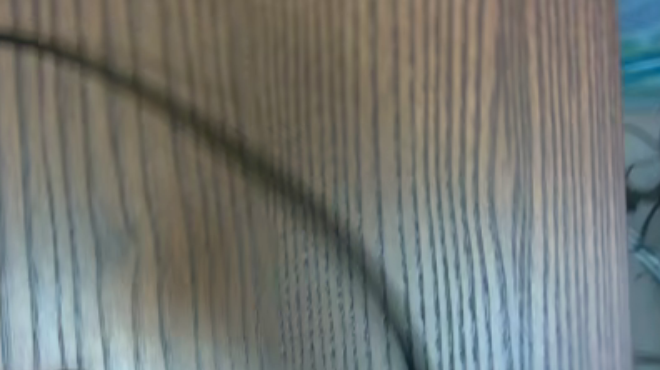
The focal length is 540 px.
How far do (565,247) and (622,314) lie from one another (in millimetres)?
38

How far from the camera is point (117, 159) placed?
181 mm

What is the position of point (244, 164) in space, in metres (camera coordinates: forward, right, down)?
(0.194, -0.031, -0.007)

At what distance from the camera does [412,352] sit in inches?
8.32

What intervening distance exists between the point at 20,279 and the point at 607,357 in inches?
9.06

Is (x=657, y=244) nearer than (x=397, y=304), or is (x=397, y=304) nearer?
(x=397, y=304)

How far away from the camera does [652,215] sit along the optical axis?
1132mm

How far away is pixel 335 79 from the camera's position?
8.04 inches

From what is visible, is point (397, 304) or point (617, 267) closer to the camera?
point (397, 304)

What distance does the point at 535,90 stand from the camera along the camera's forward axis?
0.747 feet

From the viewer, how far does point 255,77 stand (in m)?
0.196

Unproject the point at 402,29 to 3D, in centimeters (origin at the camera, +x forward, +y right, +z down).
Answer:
(21.2, 2.6, -5.8)

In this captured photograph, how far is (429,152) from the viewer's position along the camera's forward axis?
8.44 inches

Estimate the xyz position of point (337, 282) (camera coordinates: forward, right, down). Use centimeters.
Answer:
(20.3, 0.2, 3.6)

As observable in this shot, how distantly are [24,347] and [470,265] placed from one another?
16.7cm

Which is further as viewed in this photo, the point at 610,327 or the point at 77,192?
the point at 610,327

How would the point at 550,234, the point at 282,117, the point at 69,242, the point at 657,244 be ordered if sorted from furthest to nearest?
the point at 657,244, the point at 550,234, the point at 282,117, the point at 69,242

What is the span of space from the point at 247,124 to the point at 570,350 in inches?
6.23

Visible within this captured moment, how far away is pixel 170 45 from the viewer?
18.7cm

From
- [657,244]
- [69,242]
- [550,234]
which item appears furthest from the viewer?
[657,244]

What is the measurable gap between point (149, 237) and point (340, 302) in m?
0.075

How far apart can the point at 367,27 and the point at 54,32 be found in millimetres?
112

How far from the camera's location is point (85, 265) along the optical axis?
17.7cm
